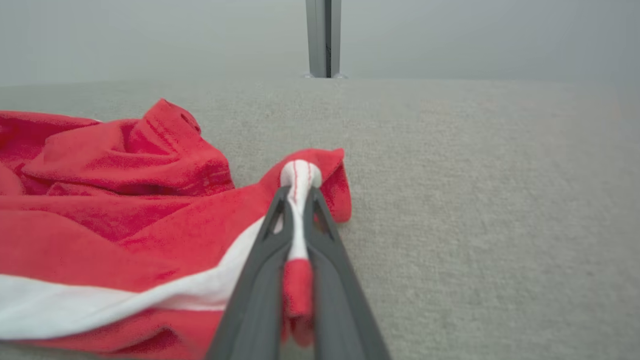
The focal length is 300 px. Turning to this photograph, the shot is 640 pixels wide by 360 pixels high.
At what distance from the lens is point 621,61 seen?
53.0 centimetres

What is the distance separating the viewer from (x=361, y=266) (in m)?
0.148

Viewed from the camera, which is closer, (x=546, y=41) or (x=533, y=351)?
(x=533, y=351)

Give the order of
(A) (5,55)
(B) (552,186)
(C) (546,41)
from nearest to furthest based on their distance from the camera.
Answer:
1. (B) (552,186)
2. (C) (546,41)
3. (A) (5,55)

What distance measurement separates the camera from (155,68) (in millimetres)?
666

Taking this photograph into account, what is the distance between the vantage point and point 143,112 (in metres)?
0.277

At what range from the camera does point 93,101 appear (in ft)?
1.024

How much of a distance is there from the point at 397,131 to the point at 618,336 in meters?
0.168

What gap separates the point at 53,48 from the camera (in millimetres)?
662

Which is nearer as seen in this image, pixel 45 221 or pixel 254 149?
pixel 45 221

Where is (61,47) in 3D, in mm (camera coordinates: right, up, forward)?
(-624, 322, 658)

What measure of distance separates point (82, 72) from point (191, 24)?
0.355m

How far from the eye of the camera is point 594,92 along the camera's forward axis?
29.4 cm

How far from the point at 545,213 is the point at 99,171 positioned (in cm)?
24.7

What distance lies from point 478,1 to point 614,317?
540mm

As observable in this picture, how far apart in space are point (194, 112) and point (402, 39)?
0.445m

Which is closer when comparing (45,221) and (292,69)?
(45,221)

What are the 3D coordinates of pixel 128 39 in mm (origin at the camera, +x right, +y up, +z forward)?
(-426, 313, 627)

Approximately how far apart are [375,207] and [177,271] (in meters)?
0.110

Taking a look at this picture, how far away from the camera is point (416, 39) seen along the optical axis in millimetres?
559

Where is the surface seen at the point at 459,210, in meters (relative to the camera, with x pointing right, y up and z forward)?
(0.079, -0.017, 0.174)

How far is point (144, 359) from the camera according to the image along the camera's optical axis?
0.385 feet

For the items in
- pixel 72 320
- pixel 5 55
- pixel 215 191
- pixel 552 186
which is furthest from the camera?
pixel 5 55
